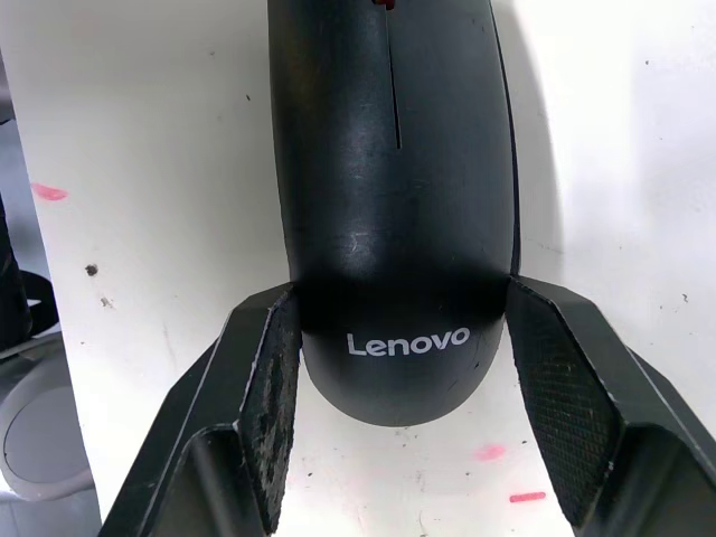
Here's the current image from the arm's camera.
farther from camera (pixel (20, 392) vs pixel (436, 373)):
Pixel (20, 392)
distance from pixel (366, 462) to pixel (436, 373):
7 cm
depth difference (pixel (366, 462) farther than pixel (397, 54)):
6 cm
